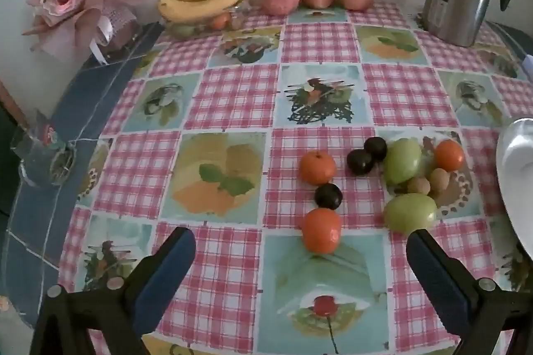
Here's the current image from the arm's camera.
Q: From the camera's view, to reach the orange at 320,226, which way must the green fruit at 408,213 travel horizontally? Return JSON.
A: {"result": "left"}
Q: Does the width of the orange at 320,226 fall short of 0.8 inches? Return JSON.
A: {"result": false}
